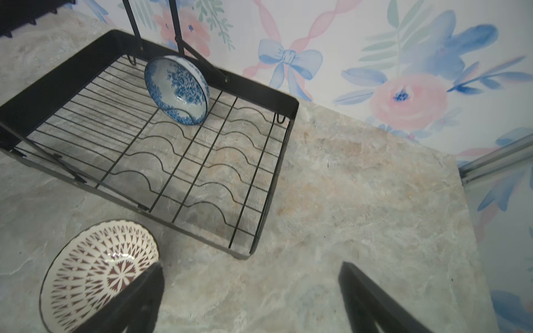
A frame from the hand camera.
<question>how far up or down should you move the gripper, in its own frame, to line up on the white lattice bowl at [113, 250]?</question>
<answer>122 mm down</answer>
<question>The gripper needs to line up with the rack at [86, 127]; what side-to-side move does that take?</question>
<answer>304 mm left</answer>
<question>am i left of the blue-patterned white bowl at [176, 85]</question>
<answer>No</answer>
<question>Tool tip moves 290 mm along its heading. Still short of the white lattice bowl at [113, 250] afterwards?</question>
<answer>No</answer>
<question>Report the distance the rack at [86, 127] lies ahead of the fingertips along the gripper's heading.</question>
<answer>281 mm</answer>
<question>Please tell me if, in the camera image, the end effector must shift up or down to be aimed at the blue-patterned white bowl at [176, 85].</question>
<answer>Up</answer>
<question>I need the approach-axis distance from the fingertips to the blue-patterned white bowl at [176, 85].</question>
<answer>329 mm</answer>
